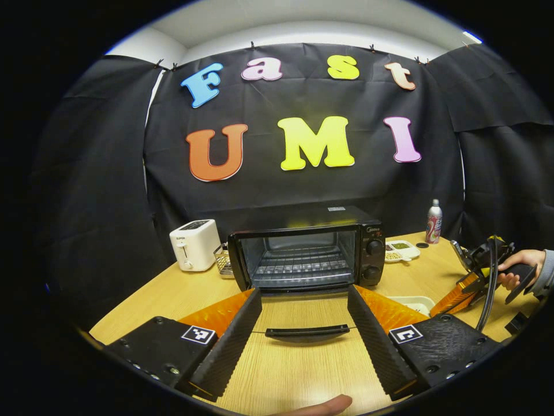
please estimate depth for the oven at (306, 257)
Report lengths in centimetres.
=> 50.9 cm
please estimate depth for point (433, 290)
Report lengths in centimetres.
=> 26.2 cm
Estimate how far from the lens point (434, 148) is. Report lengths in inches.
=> 25.9 in
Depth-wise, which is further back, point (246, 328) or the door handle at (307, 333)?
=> the door handle at (307, 333)
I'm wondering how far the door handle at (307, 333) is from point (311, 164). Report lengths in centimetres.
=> 70.7 cm
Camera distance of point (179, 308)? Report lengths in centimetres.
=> 34.0 cm
